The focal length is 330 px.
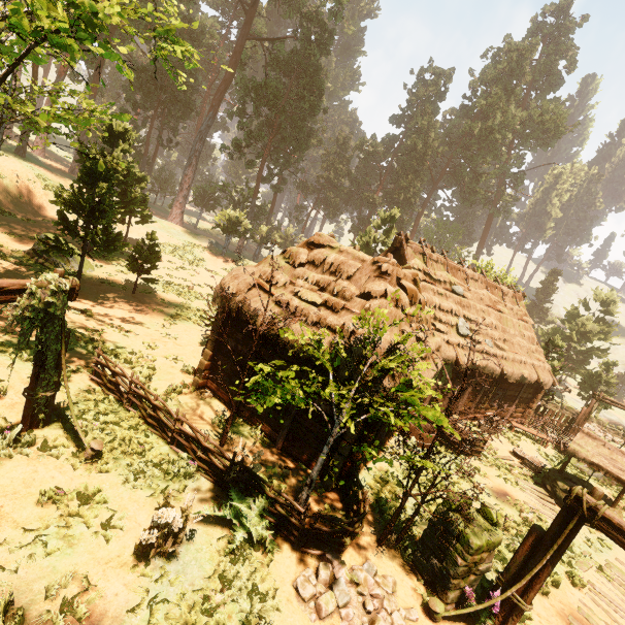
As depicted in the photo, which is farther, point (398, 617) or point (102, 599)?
point (398, 617)

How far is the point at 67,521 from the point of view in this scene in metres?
5.86

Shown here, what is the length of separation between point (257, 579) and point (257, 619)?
651 millimetres

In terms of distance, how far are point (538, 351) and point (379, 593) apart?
2009 cm

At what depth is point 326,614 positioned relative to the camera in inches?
230

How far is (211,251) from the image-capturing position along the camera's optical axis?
120 feet

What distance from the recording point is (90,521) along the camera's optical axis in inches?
236

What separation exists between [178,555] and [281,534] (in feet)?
6.90

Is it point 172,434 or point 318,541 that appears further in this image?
point 172,434

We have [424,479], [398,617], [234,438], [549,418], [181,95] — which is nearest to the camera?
[398,617]

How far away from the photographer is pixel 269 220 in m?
50.6

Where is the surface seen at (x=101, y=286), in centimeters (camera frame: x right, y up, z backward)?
(-1139, 142, -1761)

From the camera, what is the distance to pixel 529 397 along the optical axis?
2114cm

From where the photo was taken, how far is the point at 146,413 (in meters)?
8.78

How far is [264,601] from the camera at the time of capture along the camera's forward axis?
228 inches

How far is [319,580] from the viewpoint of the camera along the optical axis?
6.39m

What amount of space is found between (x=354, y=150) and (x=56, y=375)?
55.6m

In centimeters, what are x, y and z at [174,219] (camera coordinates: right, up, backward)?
(-1681, 1137, -3991)

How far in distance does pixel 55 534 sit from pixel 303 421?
594cm

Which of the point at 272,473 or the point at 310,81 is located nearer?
the point at 272,473

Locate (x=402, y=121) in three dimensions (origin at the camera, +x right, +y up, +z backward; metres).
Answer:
(14.64, 31.16, -54.00)

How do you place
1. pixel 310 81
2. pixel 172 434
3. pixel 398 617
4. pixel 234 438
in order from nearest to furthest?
pixel 398 617 < pixel 172 434 < pixel 234 438 < pixel 310 81

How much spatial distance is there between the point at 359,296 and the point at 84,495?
7927mm
